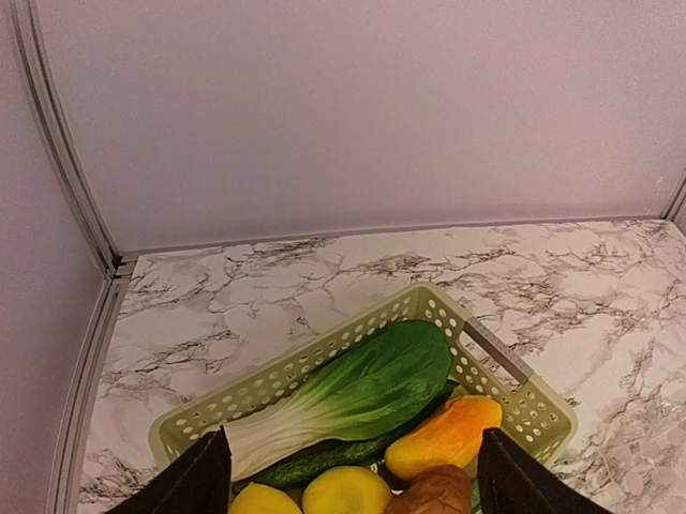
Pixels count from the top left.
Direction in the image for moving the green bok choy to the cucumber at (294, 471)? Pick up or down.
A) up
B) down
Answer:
B
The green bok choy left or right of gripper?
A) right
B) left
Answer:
A
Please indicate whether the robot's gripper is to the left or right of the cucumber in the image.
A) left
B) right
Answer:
B
